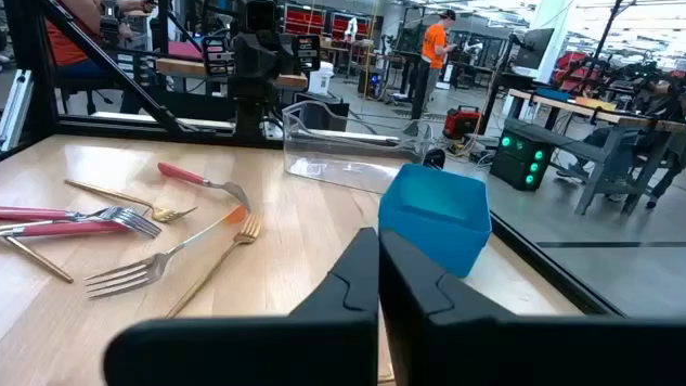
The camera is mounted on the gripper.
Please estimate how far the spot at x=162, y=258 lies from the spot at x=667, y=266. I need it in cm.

308.5 cm

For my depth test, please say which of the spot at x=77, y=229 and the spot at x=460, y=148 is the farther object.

The spot at x=460, y=148

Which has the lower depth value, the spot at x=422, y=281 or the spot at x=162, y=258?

The spot at x=422, y=281

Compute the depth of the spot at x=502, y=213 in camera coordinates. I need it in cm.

276.1 cm

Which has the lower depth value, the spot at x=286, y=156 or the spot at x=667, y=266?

The spot at x=286, y=156

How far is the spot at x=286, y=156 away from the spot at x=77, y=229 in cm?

35.1 cm

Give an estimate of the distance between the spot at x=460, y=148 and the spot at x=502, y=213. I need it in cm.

138.5 cm

